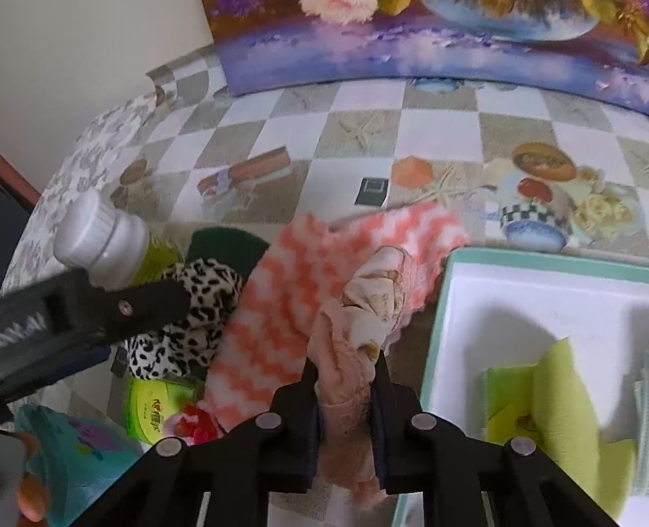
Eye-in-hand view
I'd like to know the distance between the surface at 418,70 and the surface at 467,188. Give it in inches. Approximately 5.8 in.
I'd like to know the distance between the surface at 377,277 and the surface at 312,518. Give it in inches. Approximately 5.6 in.
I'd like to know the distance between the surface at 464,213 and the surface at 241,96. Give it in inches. Approximately 11.6 in.
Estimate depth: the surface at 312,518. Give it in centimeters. Approximately 14.2 cm.
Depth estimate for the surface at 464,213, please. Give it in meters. Approximately 0.196 m.
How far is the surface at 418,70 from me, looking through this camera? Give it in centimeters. Approximately 26.4 cm.
